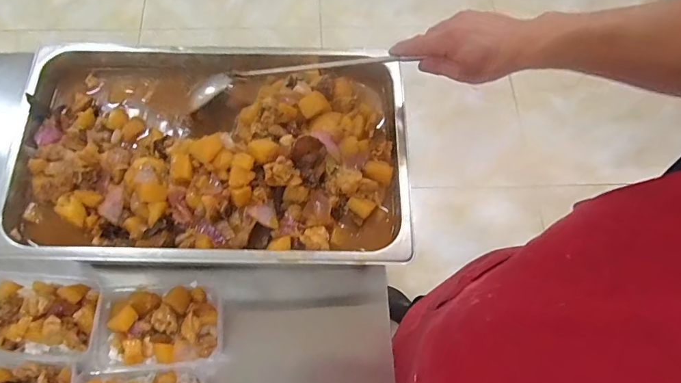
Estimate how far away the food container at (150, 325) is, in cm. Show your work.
Endpoints: (96, 334), (221, 324)
True span ≈ 17.3 cm
Span in the image = √((221 − 96)² + (334 − 324)²) = 125 px
Focal length ≈ 400 px
Distance from the camera = focal length × true span / span in the image = 400 × 17.3 / 125 = 55.4 cm
